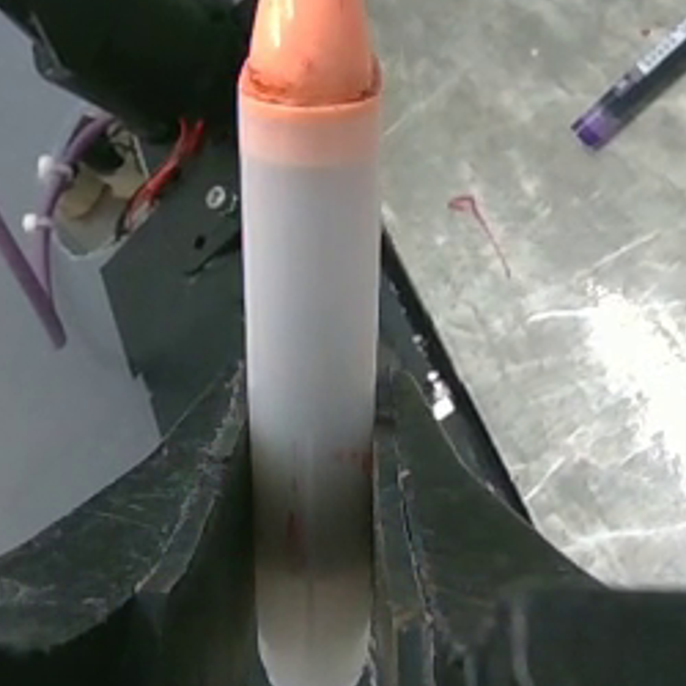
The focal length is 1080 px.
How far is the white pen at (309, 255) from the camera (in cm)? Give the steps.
Physical span ≈ 1.4 cm
Endpoints: (242, 255), (377, 255)
Span in pixels = 377 − 242 = 135 px
Distance = focal length × physical span ÷ span in pixels = 1080 × 1.4 ÷ 135 = 11.2 cm
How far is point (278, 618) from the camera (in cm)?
12.6
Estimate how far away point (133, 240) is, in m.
0.48
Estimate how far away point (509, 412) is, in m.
0.34
